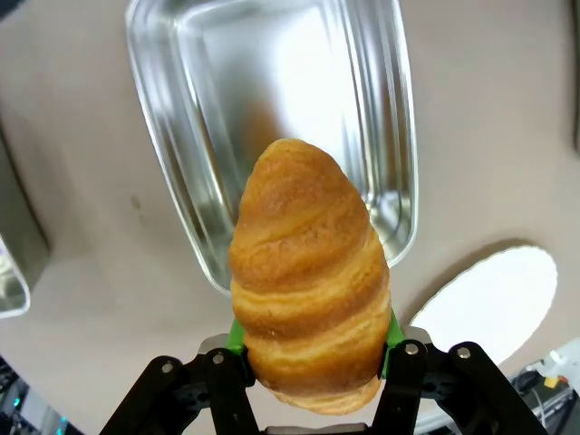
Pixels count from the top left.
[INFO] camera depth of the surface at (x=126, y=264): 9 in
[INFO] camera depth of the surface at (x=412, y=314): 12 in
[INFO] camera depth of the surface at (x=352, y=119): 8 in
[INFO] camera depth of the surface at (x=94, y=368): 12 in
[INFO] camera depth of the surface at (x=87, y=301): 10 in
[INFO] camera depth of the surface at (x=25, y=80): 6 in
